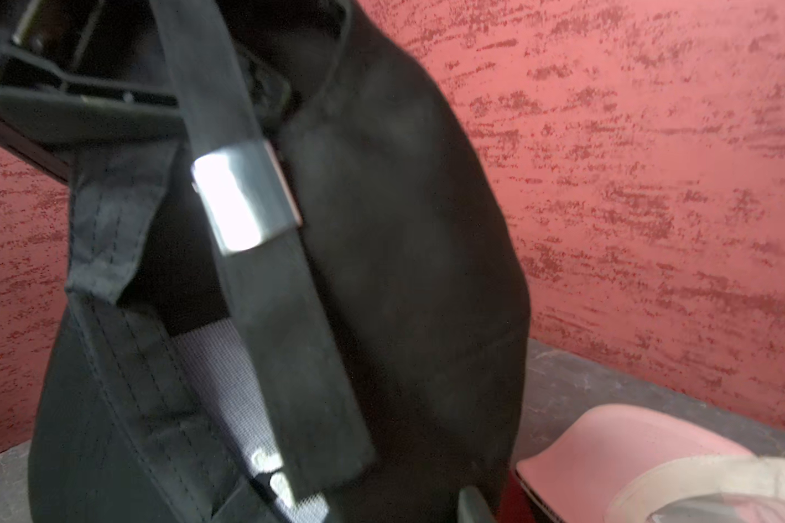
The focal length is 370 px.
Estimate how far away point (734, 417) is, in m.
0.403
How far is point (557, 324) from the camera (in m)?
0.558
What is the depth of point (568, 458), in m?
0.373
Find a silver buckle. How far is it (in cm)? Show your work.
Position in the image: (245, 199)
Endpoints: (226, 147), (263, 243)
Span in pixels = sqrt((263 - 226)^2 + (243 - 147)^2) = 103 px
True span: about 2.2 cm
Distance = focal length * true span / span in pixels = 370 * 2.2 / 103 = 7.9 cm
